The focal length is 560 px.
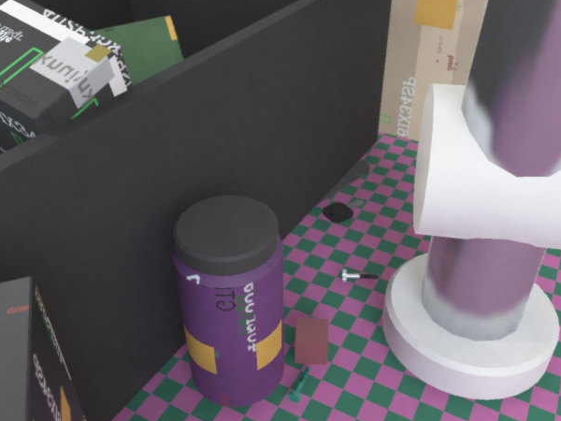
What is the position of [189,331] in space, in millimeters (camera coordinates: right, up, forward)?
(-61, -80, 377)

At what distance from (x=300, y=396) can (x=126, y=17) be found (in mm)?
609

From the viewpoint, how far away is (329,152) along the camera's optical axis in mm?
588

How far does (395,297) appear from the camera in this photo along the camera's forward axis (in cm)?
44.9

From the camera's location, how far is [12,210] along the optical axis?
0.273 metres

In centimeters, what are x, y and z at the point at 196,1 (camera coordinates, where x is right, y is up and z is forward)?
(-10.9, 27.4, 72.8)

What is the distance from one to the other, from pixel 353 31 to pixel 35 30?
32.0 centimetres

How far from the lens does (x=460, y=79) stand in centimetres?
89.3

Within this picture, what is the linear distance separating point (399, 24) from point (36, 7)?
0.683 m

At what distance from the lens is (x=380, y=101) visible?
26.38 inches

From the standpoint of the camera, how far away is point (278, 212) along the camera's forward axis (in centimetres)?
52.7

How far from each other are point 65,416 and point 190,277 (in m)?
0.116

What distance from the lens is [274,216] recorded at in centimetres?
35.6

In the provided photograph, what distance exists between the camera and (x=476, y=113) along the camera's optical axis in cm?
31.0

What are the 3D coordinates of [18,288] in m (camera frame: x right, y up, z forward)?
(-0.103, -0.031, 0.223)

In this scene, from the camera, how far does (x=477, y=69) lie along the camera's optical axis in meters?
0.299
